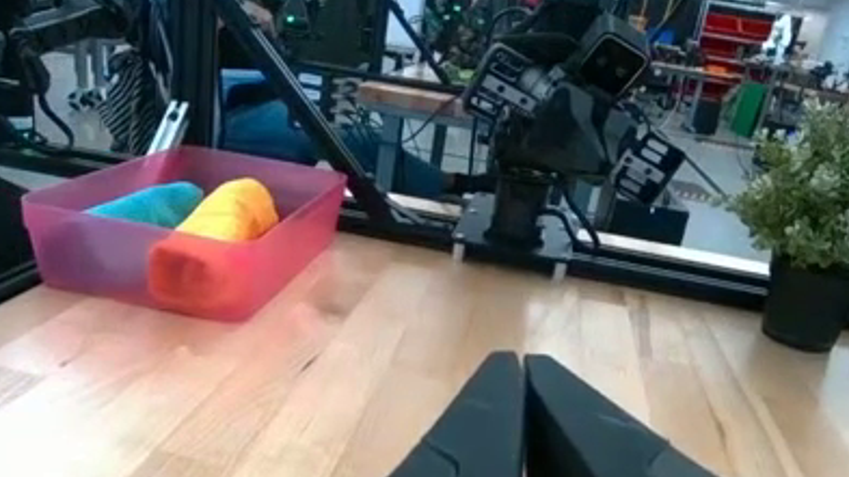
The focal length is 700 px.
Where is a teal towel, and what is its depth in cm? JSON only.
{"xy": [160, 206], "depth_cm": 60.6}
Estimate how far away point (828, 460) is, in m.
0.487
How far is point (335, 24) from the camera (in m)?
2.005
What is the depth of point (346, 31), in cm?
200.8
